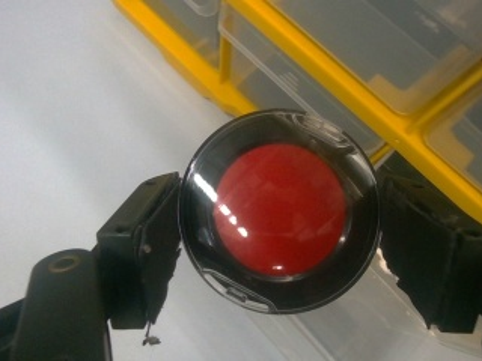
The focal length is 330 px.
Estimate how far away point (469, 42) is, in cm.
10.9
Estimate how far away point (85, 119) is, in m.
0.265
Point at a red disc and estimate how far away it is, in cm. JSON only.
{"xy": [280, 203], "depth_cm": 8.3}
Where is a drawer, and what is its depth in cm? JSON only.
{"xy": [267, 92], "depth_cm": 22.7}
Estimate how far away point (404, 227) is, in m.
0.080
